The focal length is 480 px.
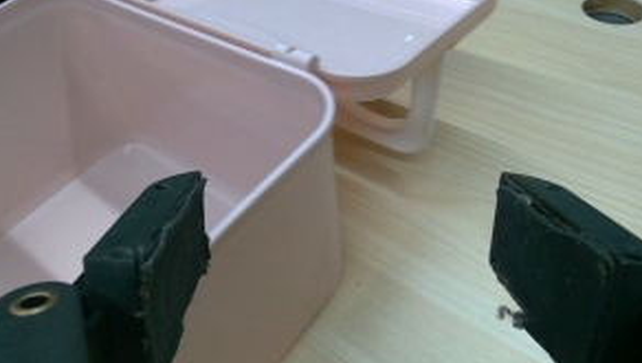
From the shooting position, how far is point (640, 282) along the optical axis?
6.6 cm

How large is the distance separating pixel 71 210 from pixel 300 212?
0.214m

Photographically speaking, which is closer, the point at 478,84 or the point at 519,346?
the point at 519,346

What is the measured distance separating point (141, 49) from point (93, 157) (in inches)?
4.74

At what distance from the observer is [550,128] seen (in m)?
0.331

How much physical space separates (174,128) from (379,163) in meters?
0.136

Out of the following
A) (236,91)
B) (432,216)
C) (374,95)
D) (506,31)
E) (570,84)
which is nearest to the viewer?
(374,95)

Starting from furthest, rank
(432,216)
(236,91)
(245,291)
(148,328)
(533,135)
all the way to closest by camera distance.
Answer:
1. (533,135)
2. (432,216)
3. (236,91)
4. (245,291)
5. (148,328)

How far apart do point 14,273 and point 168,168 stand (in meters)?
0.115

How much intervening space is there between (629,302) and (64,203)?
338 mm

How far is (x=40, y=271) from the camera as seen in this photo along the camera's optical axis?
0.951ft

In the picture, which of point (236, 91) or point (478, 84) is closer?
point (236, 91)

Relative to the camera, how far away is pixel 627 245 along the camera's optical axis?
0.230 feet

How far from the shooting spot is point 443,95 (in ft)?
1.192

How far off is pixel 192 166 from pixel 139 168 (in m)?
0.046

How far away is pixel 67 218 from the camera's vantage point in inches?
12.42

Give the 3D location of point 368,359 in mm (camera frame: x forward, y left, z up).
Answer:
(241, -24, -89)

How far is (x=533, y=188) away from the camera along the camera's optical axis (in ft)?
0.293

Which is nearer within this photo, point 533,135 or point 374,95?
point 374,95

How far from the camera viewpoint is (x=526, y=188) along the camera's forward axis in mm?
90

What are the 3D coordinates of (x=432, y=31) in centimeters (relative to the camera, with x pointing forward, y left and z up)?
(27.0, -6.3, 8.5)

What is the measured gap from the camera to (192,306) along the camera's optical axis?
0.147 m

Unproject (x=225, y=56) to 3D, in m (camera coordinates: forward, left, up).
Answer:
(0.212, 0.043, 0.056)
